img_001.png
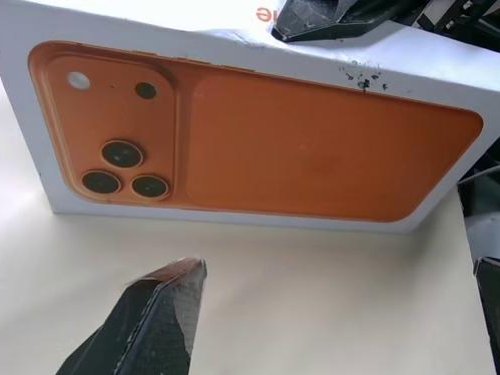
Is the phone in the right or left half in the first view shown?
left
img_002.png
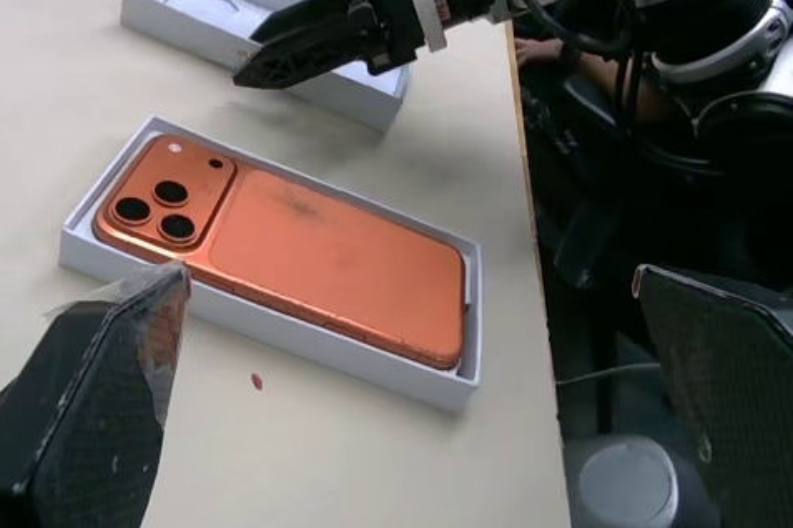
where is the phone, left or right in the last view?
left
